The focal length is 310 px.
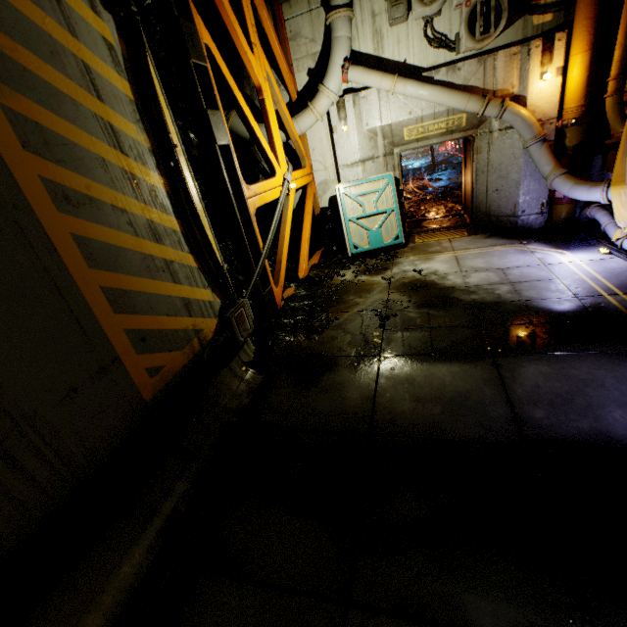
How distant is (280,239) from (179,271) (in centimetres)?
357

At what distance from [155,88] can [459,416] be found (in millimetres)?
5022

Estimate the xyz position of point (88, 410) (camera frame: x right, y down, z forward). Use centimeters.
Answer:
(-196, 85, 273)

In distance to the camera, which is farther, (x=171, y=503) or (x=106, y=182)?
(x=171, y=503)

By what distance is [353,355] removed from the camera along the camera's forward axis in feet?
16.2

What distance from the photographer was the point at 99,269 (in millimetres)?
2902

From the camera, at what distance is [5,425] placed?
2189 mm

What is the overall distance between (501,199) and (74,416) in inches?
389

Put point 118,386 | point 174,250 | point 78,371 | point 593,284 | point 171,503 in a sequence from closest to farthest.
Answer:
point 78,371 → point 118,386 → point 171,503 → point 174,250 → point 593,284

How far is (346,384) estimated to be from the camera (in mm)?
4348

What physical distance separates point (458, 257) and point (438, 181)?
12.0 metres

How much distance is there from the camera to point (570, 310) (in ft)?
15.7

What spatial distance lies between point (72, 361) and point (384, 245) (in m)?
7.76

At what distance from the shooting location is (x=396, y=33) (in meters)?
7.45

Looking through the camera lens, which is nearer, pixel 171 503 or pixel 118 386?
pixel 118 386

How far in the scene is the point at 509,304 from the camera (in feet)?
17.3

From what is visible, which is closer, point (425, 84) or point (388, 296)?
point (388, 296)

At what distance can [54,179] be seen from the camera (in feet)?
8.48

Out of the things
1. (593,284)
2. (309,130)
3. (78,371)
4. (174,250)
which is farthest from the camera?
(309,130)

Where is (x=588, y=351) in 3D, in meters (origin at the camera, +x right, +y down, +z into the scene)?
(3.46, 0.47, 3.94)

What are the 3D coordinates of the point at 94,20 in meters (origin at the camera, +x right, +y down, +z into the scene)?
(-2.10, -2.82, 3.01)

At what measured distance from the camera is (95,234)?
289 cm

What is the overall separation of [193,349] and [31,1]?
11.1ft
